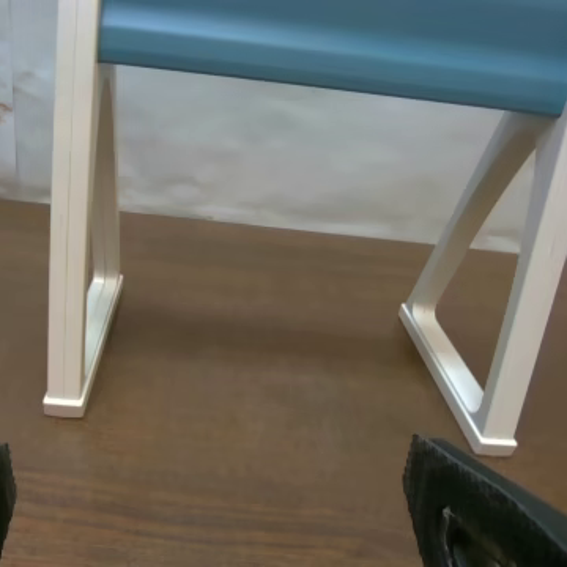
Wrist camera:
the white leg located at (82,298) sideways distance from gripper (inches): left 3.2
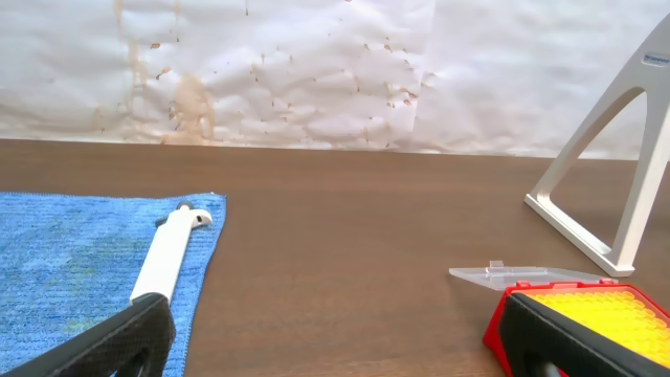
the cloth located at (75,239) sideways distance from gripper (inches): left 11.0
